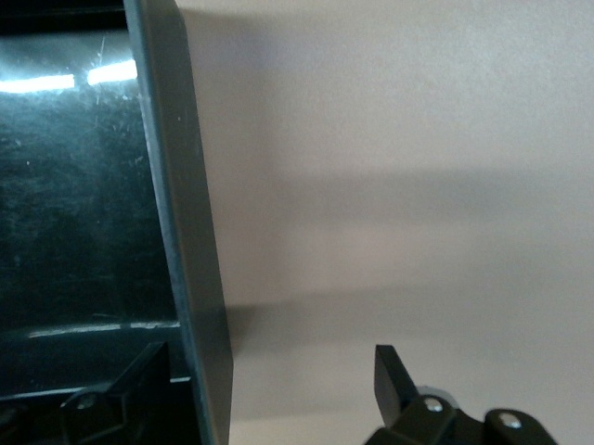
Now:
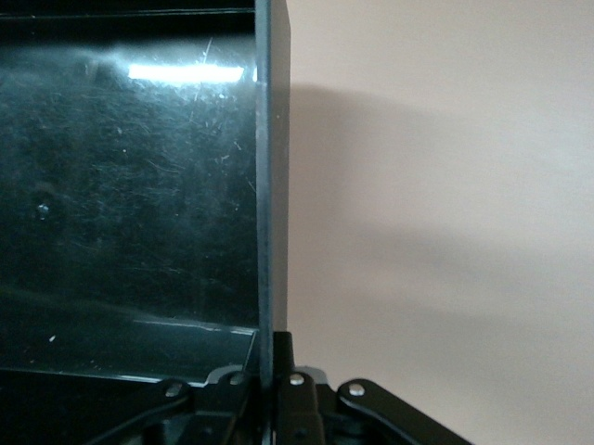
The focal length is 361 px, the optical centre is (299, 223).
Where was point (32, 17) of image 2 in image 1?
out of view
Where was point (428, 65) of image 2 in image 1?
out of view
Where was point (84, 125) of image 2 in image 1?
out of view
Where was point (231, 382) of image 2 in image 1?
on the gripper
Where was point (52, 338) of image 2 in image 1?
out of view
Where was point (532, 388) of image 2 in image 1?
[321, 317]
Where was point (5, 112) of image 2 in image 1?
out of view
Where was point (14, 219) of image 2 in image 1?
out of view
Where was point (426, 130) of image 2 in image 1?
out of view
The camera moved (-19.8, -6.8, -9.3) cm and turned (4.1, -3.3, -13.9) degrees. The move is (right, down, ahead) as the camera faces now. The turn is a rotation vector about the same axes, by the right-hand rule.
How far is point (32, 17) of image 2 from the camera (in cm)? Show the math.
In image 1: out of view, so can't triangulate
Depth ~ 18.8 cm
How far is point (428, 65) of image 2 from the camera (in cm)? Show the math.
In image 1: out of view, so can't triangulate
Depth ~ 27.4 cm
